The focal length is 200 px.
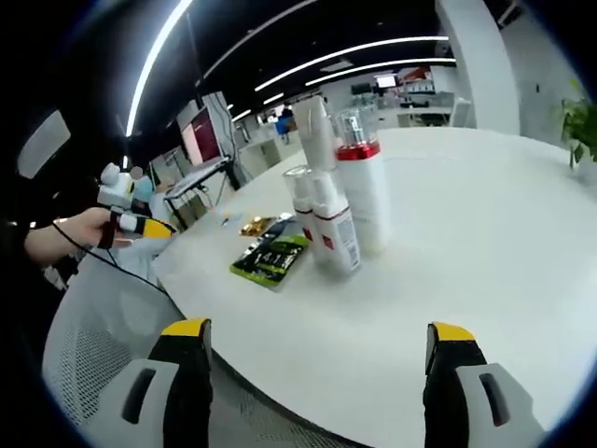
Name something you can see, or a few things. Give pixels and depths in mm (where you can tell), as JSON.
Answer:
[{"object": "green-black packet", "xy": [270, 259], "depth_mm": 287}, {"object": "mesh chair", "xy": [103, 355]}, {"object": "gold sachet", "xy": [254, 225], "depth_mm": 410}]

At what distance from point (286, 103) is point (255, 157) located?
2484 mm

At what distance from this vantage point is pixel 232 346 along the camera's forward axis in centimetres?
18.1

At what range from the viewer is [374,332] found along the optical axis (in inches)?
6.09

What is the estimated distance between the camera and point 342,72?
13.709 feet

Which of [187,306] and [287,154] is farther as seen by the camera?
[287,154]

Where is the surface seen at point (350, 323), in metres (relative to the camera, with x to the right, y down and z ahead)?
(0.038, 0.086, 0.171)

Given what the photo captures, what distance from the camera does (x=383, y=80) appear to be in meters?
3.72

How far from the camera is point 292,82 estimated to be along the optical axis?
4412 millimetres

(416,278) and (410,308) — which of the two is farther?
(416,278)

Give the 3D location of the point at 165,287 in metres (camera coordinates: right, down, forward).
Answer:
(-0.306, 0.116, 0.324)

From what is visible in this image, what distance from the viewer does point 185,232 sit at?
0.56 meters

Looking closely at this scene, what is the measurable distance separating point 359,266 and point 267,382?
0.537ft

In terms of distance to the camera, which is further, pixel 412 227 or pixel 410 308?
pixel 412 227

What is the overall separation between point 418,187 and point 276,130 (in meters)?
3.21

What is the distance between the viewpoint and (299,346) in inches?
6.52

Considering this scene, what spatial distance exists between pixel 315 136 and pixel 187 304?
0.31m

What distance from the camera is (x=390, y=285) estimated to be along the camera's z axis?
0.19 m
